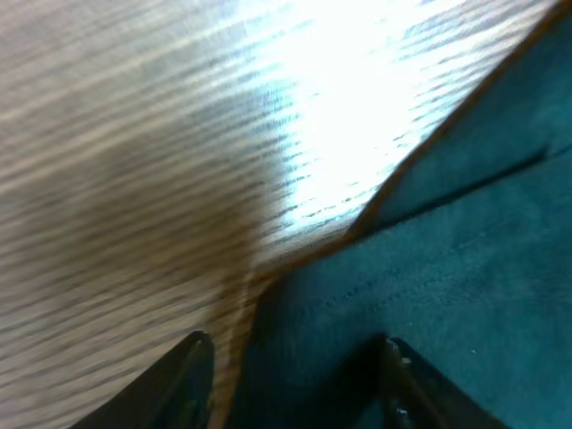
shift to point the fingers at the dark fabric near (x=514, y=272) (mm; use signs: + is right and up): [+69, +2]
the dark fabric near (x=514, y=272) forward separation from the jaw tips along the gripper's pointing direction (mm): 32
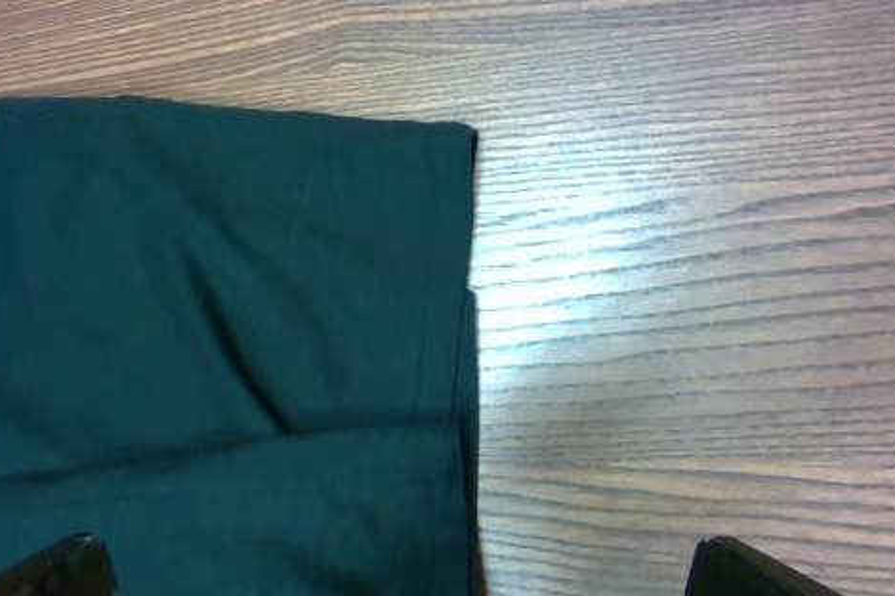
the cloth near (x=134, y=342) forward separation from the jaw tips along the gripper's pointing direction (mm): 235
